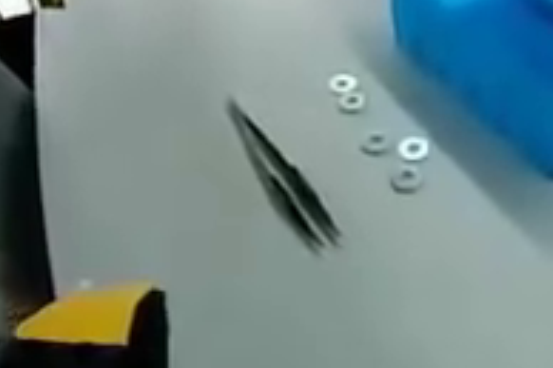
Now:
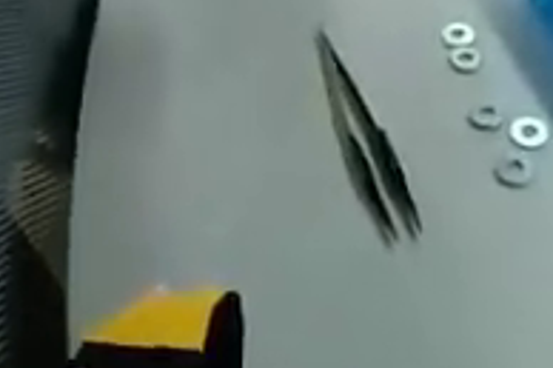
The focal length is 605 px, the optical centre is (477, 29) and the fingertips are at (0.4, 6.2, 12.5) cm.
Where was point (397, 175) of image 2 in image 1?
[313, 200]
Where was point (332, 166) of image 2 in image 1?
[259, 205]
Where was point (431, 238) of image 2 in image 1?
[351, 244]
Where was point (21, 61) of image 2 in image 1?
out of view
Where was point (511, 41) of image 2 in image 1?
[388, 81]
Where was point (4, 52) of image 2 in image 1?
out of view
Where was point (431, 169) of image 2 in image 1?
[340, 191]
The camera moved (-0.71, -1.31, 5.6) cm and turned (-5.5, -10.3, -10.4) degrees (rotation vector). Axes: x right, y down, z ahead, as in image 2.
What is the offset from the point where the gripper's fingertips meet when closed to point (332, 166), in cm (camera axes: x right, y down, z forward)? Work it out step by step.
Match in image 1: (259, 205)
Lens distortion: too large to triangulate
Estimated depth ≈ 23.0 cm
Right of the camera ≈ -5.8 cm
Down from the camera ≈ 5.4 cm
From the fingertips = (right, down, depth) - fingertips = (-5.8, 5.4, 23.0) - (0.4, 6.2, 12.5) = (-6.2, -0.8, 10.5) cm
Between the fingers? no
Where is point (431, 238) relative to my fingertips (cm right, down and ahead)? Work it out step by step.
Match in image 1: (351, 244)
Lens distortion: large, but it has little effect on this depth
Without the rotation = (351, 244) rotated by (5.5, 10.3, 10.4) degrees = (433, 161)
Shift in y = 161 - 238 = -77 px
Pixels from centre = 161 - 29 = 132 px
Depth = (focal length · move down - pixels from centre · move ahead) / shift = (605 · (-1.31) - 132 · 5.6) / (-77) = (-792.55 - 739.2) / (-77) = -1531.75 / (-77) = 19.9 cm
Right of the camera ≈ -1.6 cm
Down from the camera ≈ 7.2 cm
From the fingertips = (right, down, depth) - fingertips = (-1.6, 7.2, 19.9) - (0.4, 6.2, 12.5) = (-2.0, 1.0, 7.4) cm
Between the fingers? no
